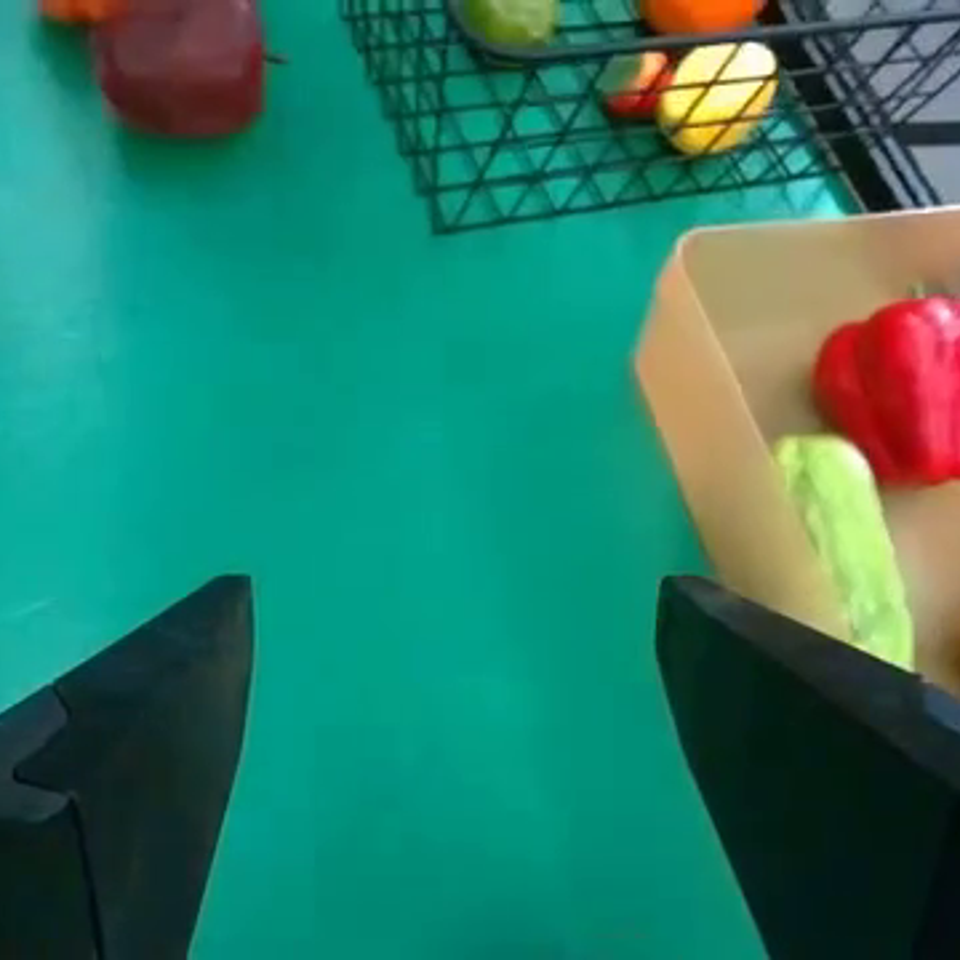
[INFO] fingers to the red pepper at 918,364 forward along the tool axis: 23.6 cm
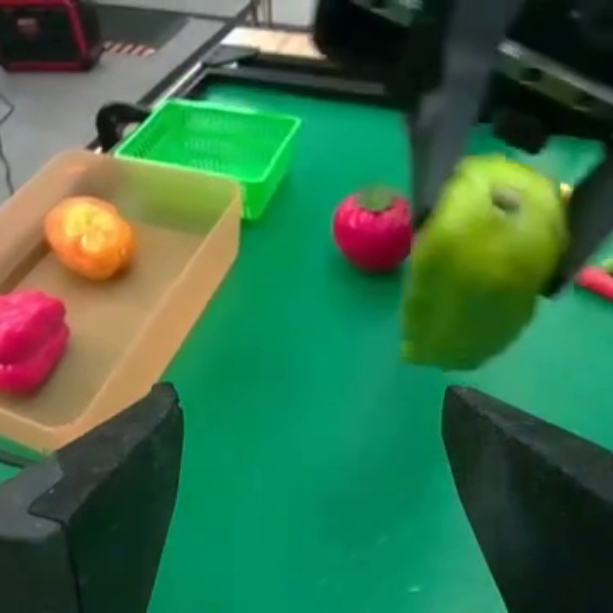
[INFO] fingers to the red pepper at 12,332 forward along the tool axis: 24.7 cm
